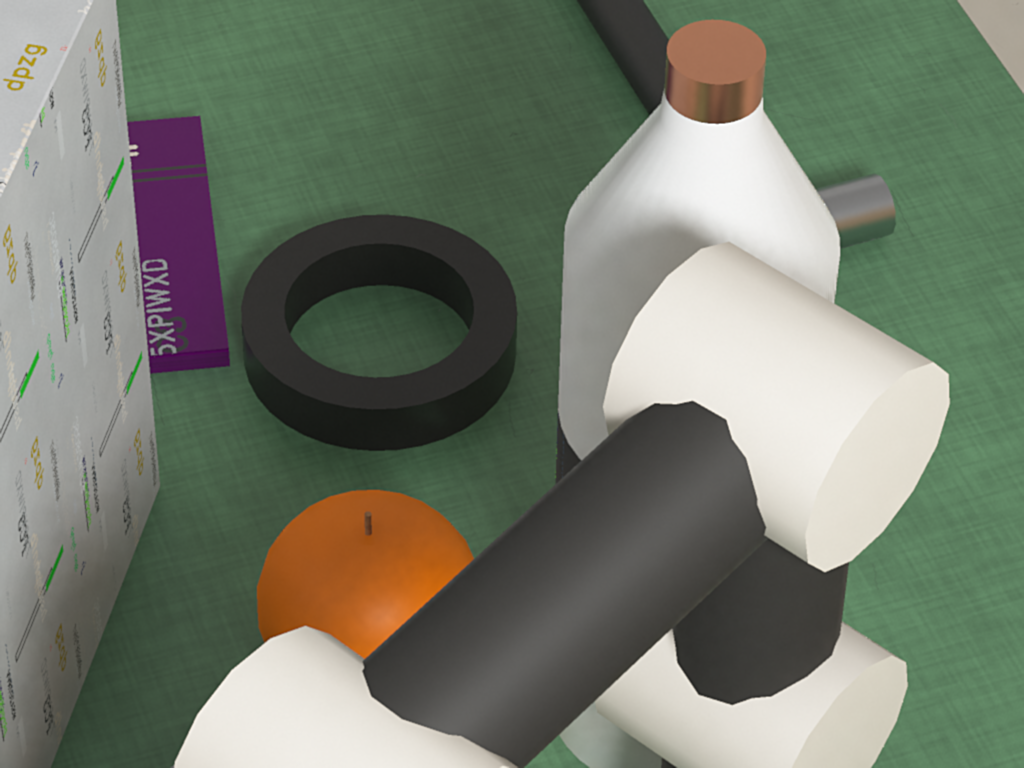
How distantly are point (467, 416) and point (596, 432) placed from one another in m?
0.239

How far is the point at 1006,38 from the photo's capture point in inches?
103.83

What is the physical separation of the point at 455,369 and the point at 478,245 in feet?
0.233

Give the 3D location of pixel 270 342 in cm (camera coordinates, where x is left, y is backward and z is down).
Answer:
(9.6, -132.2, -1.6)

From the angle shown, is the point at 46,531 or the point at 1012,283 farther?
the point at 1012,283

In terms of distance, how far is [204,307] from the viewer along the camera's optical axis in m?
1.356

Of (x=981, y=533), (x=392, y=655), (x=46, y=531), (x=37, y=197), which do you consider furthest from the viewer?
(x=981, y=533)

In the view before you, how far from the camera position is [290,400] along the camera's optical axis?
51.62 inches

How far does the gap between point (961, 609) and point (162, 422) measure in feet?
1.057

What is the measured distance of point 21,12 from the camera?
1091 millimetres

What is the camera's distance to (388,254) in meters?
1.367

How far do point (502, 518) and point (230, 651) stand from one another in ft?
0.399

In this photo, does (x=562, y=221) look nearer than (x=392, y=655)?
No

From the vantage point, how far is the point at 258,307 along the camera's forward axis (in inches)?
52.58

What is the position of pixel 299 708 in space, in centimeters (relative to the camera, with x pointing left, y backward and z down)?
(5.7, -90.0, 8.7)

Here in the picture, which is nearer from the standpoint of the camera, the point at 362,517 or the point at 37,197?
the point at 37,197

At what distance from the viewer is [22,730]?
115.8cm

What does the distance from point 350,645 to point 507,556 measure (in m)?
0.260

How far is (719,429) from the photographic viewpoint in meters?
0.929

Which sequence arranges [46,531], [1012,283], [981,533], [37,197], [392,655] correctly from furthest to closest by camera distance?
[1012,283] → [981,533] → [46,531] → [37,197] → [392,655]

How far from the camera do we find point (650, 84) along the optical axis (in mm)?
1438

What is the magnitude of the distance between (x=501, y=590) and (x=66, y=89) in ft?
0.877

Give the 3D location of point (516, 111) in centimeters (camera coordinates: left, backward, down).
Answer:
(-0.2, -145.6, -11.9)
